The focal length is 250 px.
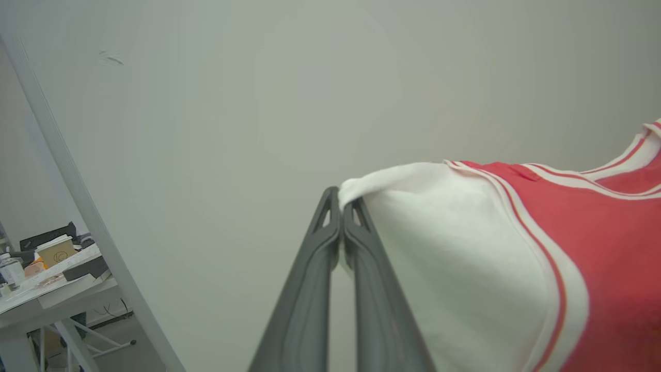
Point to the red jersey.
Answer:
(609, 268)

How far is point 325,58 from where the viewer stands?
0.353m

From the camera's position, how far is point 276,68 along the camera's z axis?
0.350 metres

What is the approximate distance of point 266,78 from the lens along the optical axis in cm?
35.1

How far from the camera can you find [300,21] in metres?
0.349

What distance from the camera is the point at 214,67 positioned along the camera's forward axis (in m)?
0.347

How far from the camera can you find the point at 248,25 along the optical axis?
1.132 feet

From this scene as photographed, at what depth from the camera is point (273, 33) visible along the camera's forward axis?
0.348 metres

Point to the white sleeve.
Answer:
(454,248)

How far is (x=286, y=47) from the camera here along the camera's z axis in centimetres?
34.9

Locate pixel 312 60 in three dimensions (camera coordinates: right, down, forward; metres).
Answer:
(-0.025, -0.164, 0.353)
